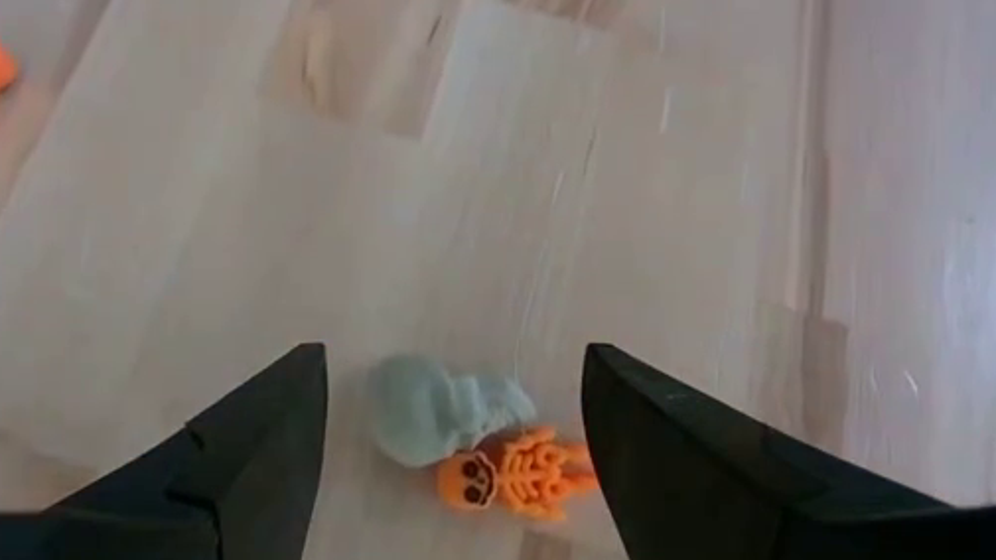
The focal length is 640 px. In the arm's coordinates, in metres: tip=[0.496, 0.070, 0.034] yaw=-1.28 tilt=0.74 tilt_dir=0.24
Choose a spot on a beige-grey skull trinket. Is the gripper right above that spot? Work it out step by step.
Beige-grey skull trinket: pixel (442, 411)
Where the gripper would land: (458, 398)
Error right in the picture ≈ -0.004 m
Error up in the picture ≈ -0.002 m
Picture right, in the arm's axes = (cos(yaw), sin(yaw)) = (cos(-1.28), sin(-1.28)) = (0.287, -0.958)
Picture up, in the arm's axes = (-sin(yaw), cos(yaw)) = (0.958, 0.287)
Move = error right × picture right + error up × picture up = -0.004 × (0.287, -0.958) + (-0.002) × (0.958, 0.287) = (-0.003, 0.003) m
Goal = tip + move = (0.496, 0.070) + (-0.003, 0.003) = (0.493, 0.073) m
Length of the move = √((-0.003)² + 0.003²) = 0.004 m
Lined up (within 0.02 m)? 0.004 < 0.02, so yes
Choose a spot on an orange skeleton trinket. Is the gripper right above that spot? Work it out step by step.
Orange skeleton trinket: pixel (521, 474)
Where the gripper would land: (458, 398)
Error right in the picture ≈ 0.013 m
Error up in the picture ≈ -0.013 m
Picture right, in the arm's axes = (cos(yaw), sin(yaw)) = (cos(-1.28), sin(-1.28)) = (0.287, -0.958)
Picture up, in the arm's axes = (-sin(yaw), cos(yaw)) = (0.958, 0.287)
Move = error right × picture right + error up × picture up = 0.013 × (0.287, -0.958) + (-0.013) × (0.958, 0.287) = (-0.009, -0.016) m
Goal = tip + move = (0.496, 0.070) + (-0.009, -0.016) = (0.487, 0.054) m
Length of the move = √((-0.009)² + (-0.016)²) = 0.018 m
Lined up (within 0.02 m)? 0.018 < 0.02, so yes
